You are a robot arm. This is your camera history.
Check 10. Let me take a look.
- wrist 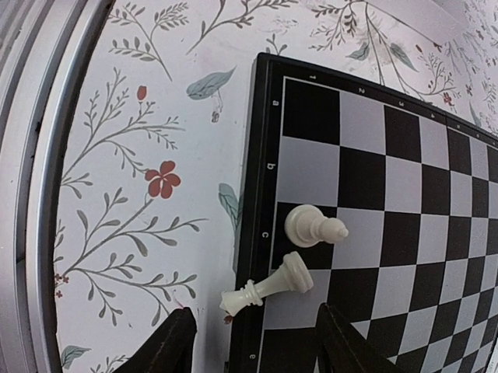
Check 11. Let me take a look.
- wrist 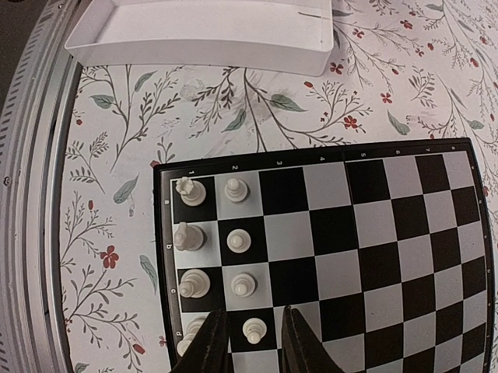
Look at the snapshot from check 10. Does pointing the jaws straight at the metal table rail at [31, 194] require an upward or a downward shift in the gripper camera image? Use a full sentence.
As shown by the wrist cam, the gripper reaches the metal table rail at [31, 194] in aim by moving up.
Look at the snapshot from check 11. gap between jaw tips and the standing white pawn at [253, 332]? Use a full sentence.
Measured from the fingertips, the standing white pawn at [253, 332] is 6.2 cm away.
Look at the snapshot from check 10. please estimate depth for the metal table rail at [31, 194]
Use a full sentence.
The camera sees the metal table rail at [31, 194] at a depth of 11.2 cm.
